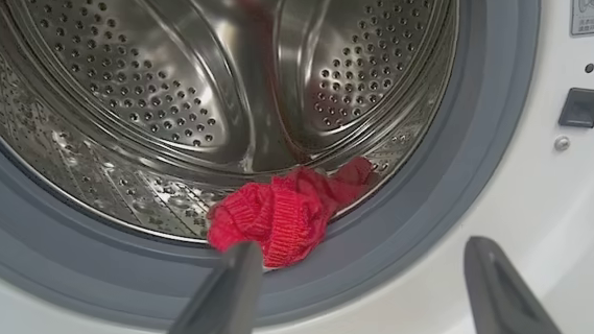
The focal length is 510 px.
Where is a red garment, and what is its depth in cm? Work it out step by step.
Position in the image: (275, 212)
Endpoints: (209, 242), (358, 196)
Apparent size = √((358 − 209)² + (242 − 196)²) = 156 px
Actual size ≈ 11.1 cm
Depth = focal length × actual size ÷ apparent size = 510 × 11.1 ÷ 156 = 36.3 cm
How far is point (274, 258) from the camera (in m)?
0.338
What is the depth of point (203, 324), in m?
0.084
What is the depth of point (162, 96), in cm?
61.3
